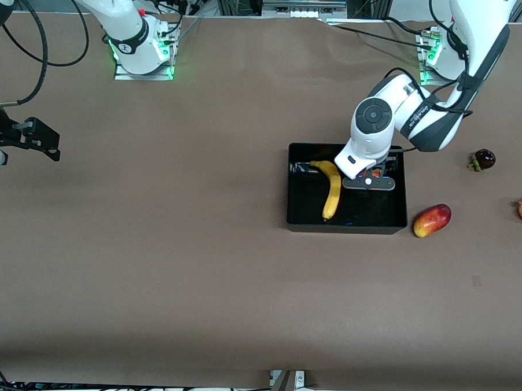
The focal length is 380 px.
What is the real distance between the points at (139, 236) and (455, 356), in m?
0.923
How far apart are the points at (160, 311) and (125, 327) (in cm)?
9.7
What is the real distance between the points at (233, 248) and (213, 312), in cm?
18.2
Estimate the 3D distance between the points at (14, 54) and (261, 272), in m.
1.139
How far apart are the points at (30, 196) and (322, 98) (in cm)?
93.8
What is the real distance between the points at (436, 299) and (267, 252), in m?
0.484
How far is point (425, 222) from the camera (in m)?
1.050
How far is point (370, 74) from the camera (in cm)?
126.5
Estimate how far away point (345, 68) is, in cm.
126.1
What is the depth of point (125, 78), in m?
1.263
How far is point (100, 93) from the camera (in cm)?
123.8
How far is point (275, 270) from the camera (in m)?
1.056
